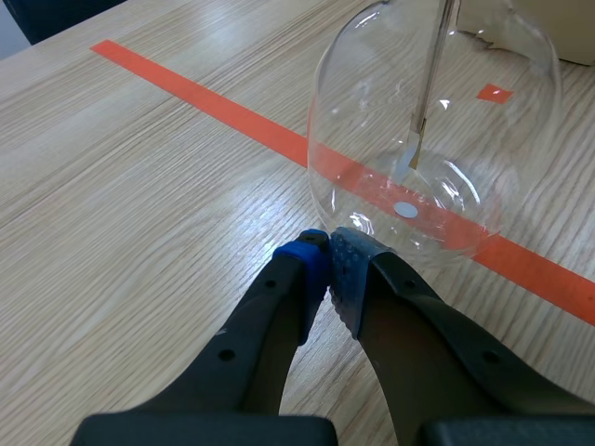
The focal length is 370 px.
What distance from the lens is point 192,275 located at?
17.8 cm

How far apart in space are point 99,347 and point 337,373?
106 mm

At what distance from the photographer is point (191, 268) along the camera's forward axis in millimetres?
181

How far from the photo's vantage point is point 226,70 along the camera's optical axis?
11.25 inches

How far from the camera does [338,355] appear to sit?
5.84 inches

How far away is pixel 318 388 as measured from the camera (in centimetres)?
14.2

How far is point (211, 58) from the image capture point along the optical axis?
0.299 meters

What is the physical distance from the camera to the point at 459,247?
0.171 m

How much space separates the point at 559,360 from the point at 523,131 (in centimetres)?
13.5

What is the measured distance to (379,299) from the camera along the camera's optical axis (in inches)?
3.75

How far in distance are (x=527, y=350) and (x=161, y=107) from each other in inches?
10.44

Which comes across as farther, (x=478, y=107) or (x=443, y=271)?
(x=478, y=107)

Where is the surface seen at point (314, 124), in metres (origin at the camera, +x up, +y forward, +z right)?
(0.068, 0.233, 0.009)

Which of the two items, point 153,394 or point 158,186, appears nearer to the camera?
point 153,394

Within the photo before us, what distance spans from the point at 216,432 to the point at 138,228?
0.583 feet

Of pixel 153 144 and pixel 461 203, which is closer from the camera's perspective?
pixel 461 203

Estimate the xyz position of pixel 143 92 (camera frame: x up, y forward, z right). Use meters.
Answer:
(0.107, 0.280, -0.121)
